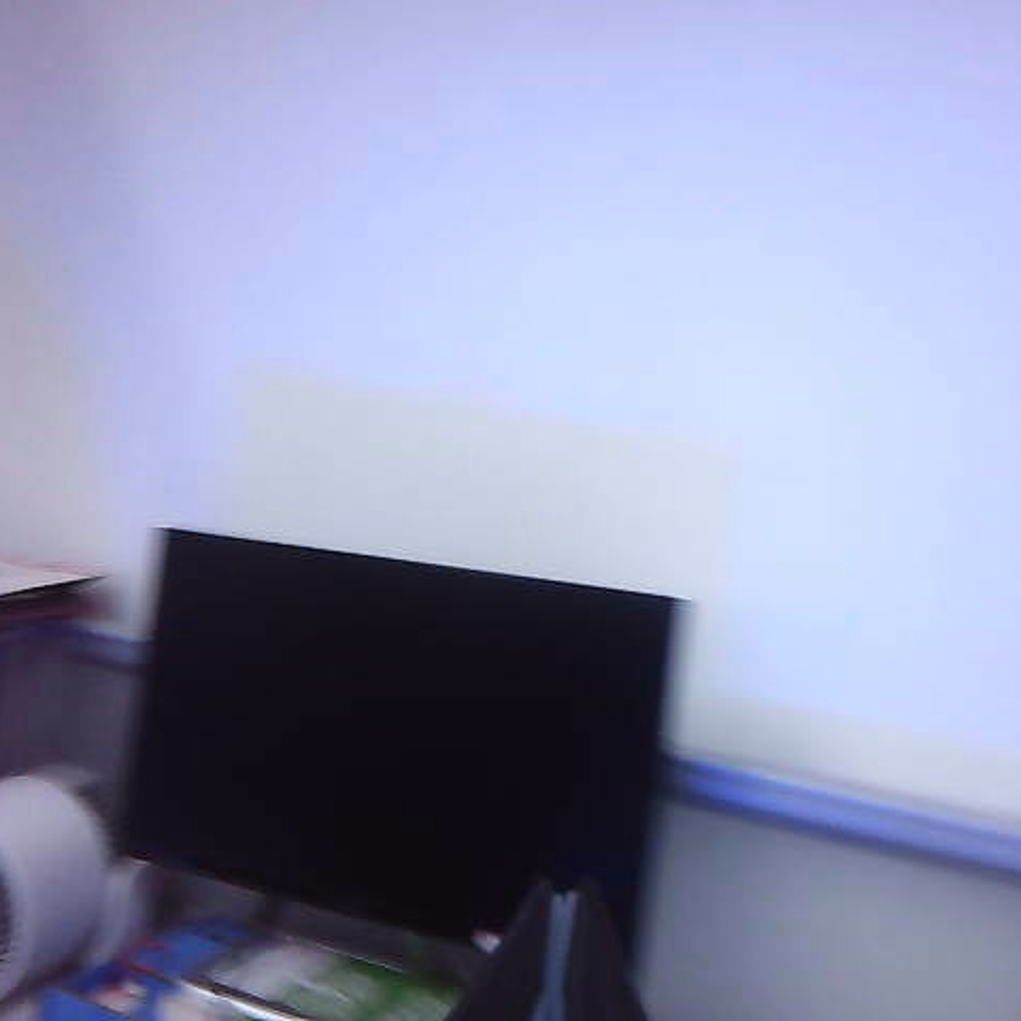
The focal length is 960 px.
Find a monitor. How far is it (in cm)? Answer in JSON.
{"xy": [396, 734], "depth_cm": 83.0}
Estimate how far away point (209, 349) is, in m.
0.986
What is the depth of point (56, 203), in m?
1.033
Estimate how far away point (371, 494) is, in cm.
94.4
